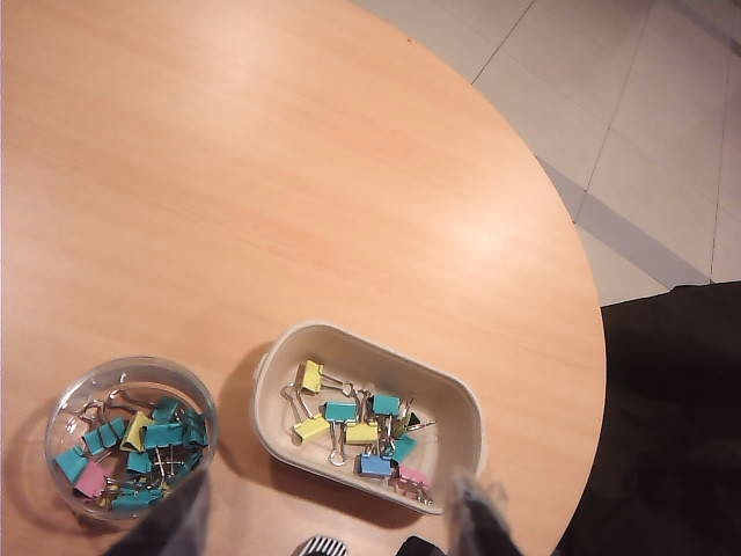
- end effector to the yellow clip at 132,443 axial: 18.8 cm
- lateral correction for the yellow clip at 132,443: left
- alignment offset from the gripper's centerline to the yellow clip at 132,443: left: 15.7 cm / down: 18.5 cm
